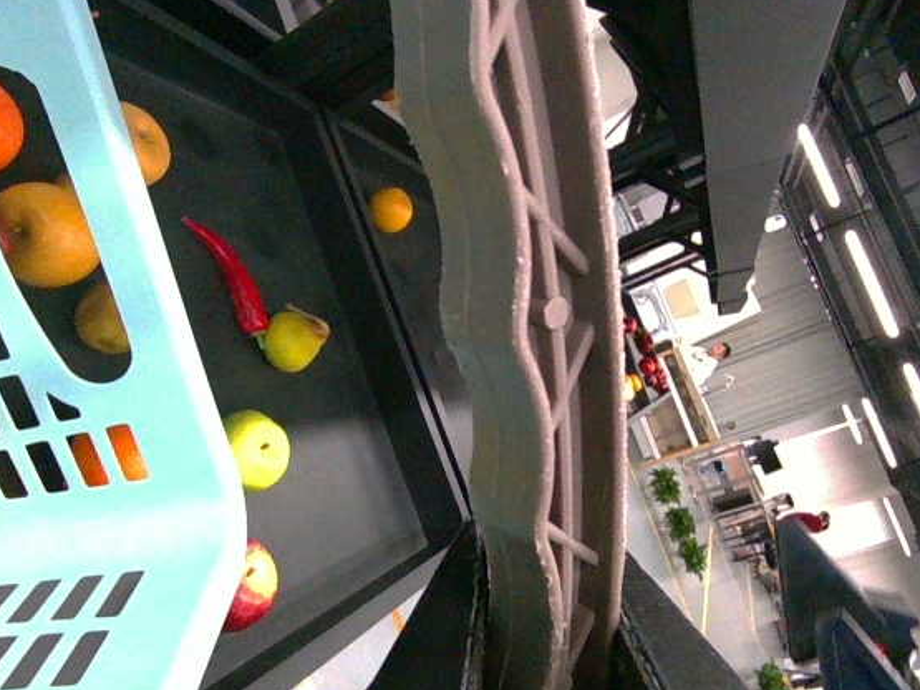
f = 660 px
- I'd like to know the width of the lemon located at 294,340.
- Somewhere near 6.0cm.
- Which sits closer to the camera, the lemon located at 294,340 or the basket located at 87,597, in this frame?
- The basket sits closer.
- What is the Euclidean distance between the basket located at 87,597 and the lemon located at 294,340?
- Best guess: 51.9cm.
